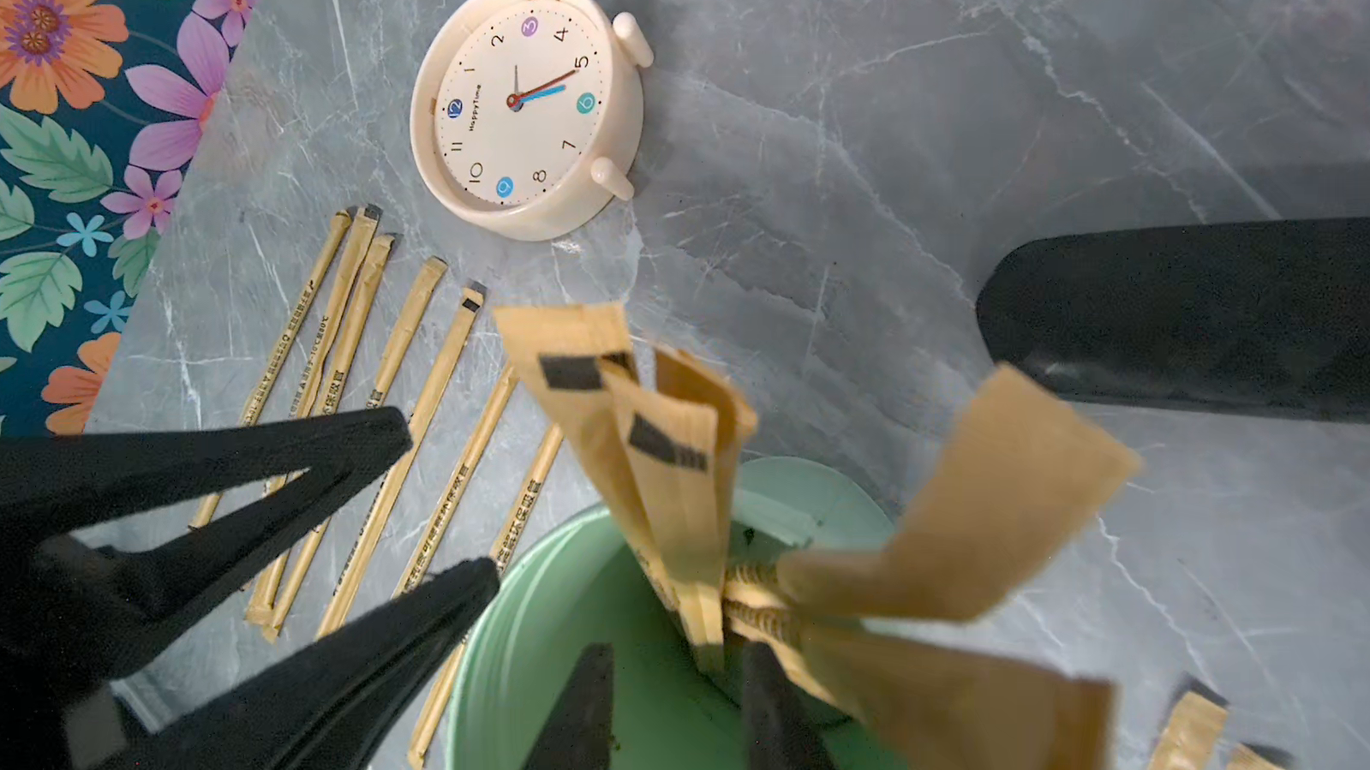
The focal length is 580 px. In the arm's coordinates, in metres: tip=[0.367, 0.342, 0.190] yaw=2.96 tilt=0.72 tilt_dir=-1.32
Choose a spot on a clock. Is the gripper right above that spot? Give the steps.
Clock: pixel (527, 98)
Going straight down, the gripper lands at: (798, 540)
Offset right in the picture ≈ -0.126 m
Offset up in the picture ≈ 0.204 m
Picture right, in the arm's axes = (cos(yaw), sin(yaw)) = (cos(2.96), sin(2.96)) = (-0.984, 0.181)
Picture up, in the arm's axes = (-sin(yaw), cos(yaw)) = (-0.181, -0.984)
Move = offset right × picture right + offset up × picture up = -0.126 × (-0.984, 0.181) + 0.204 × (-0.181, -0.984) = (0.087, -0.224) m
Target = tip + move = (0.367, 0.342) + (0.087, -0.224) = (0.454, 0.118) m
Distance to move = √(0.087² + (-0.224)²) = 0.240 m
Lined up (within 0.02 m)? 0.240 ≥ 0.02, so no
